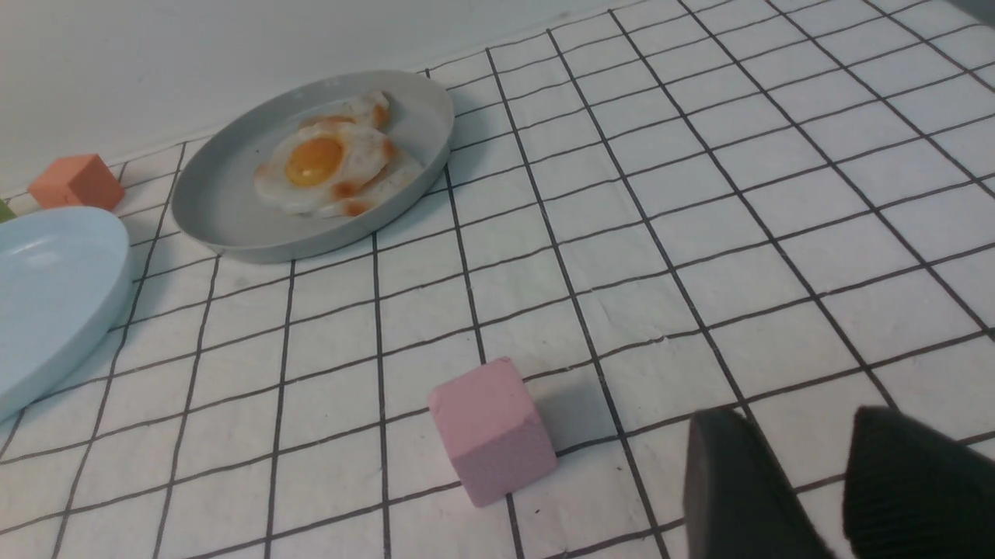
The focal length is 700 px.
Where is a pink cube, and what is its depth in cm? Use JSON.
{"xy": [488, 421], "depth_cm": 24.7}
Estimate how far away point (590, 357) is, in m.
0.304
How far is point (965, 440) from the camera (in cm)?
24.0
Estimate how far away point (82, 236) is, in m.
0.460
